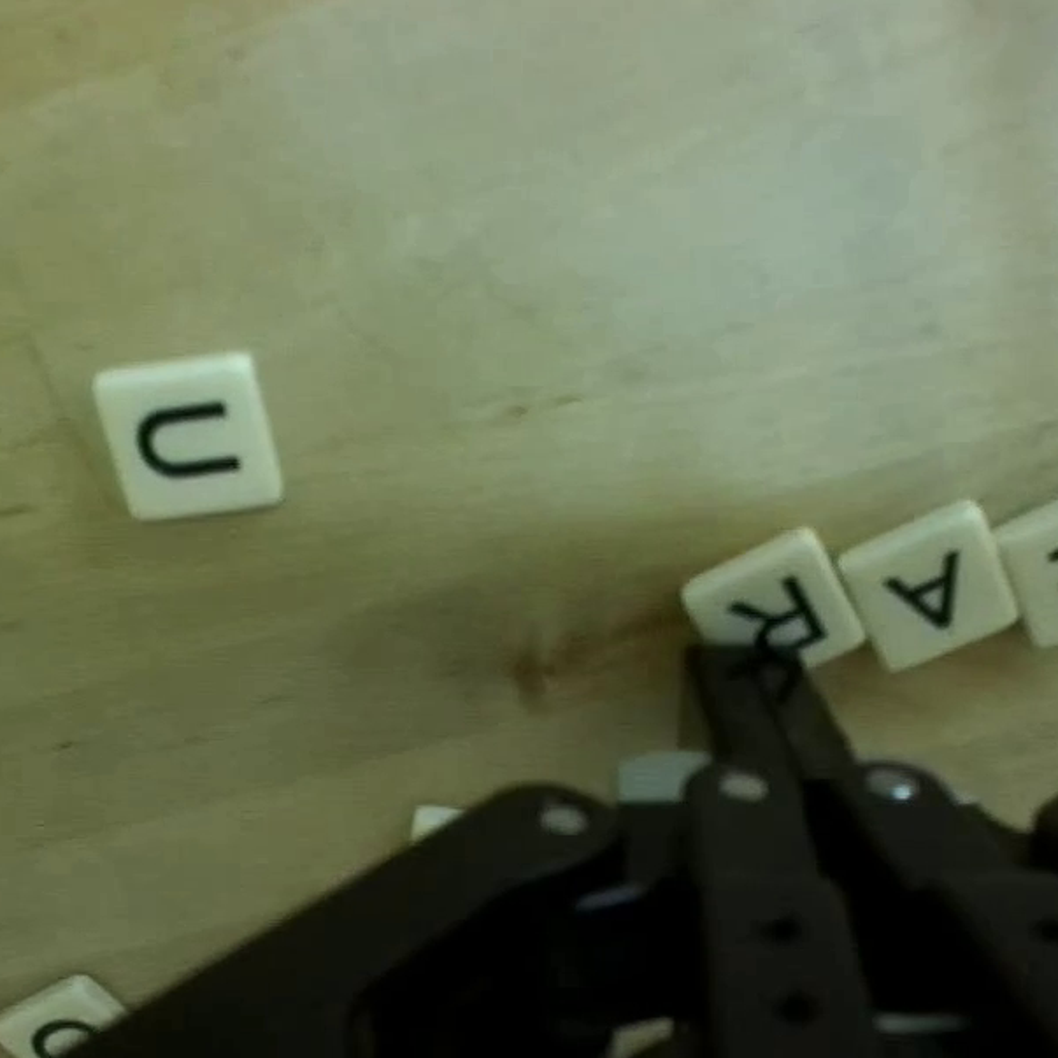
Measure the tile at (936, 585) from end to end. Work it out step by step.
Physical span ≈ 1.8 cm
Edge pixels: (862, 617), (999, 558)
Span in the image = sqrt((999 - 862)^2 + (617 - 558)^2) = 149 px
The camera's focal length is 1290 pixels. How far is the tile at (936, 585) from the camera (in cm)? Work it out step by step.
Depth = focal length * physical span / span in the image = 1290 * 1.8 / 149 = 15.6 cm
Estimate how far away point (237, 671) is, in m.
0.173
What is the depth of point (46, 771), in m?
0.181
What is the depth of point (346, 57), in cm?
13.4
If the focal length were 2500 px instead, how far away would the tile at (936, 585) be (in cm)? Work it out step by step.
Depth = focal length * physical span / span in the image = 2500 * 1.8 / 149 = 30.2 cm
